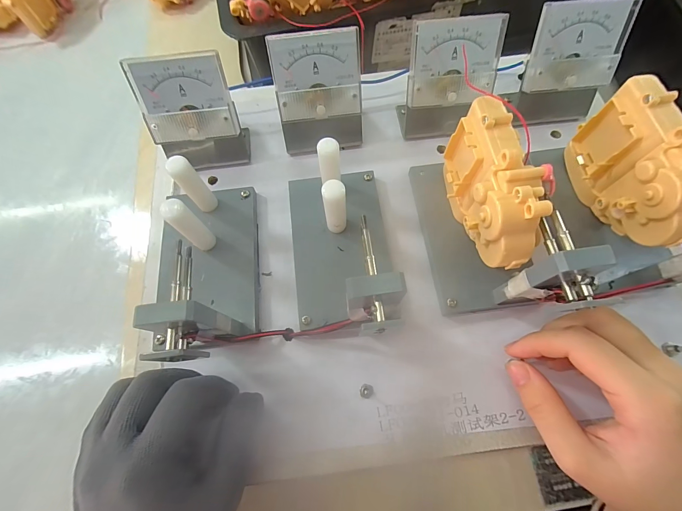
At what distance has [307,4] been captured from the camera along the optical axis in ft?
1.001

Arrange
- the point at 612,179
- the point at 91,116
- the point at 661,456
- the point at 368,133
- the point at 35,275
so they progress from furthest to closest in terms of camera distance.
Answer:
the point at 91,116 > the point at 35,275 > the point at 368,133 > the point at 612,179 > the point at 661,456

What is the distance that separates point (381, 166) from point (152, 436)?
0.237m

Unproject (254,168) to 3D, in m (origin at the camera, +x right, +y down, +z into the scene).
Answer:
(-0.074, -0.075, 0.272)

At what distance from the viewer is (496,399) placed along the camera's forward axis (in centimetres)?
20.2

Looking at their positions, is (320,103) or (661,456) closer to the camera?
(661,456)

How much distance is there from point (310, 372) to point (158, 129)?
8.26 inches

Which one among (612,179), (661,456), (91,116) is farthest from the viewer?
(91,116)

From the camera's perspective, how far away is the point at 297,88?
9.30 inches

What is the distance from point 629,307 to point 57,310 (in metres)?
0.482

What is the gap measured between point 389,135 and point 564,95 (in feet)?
0.479

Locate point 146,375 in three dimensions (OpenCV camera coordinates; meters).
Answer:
(-0.108, 0.066, 0.174)

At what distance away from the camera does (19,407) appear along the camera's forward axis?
0.272 metres

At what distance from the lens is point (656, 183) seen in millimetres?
176

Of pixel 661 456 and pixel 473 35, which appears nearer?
pixel 661 456

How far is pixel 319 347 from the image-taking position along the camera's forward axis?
218mm

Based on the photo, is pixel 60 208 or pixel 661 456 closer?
pixel 661 456

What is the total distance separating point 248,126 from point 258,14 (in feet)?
0.356

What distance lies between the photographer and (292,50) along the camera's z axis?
221 millimetres

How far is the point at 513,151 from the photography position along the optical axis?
177 millimetres

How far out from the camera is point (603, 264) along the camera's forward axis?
0.496ft

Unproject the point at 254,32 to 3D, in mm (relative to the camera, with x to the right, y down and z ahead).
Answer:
(-81, -210, 297)

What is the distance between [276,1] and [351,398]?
352 millimetres
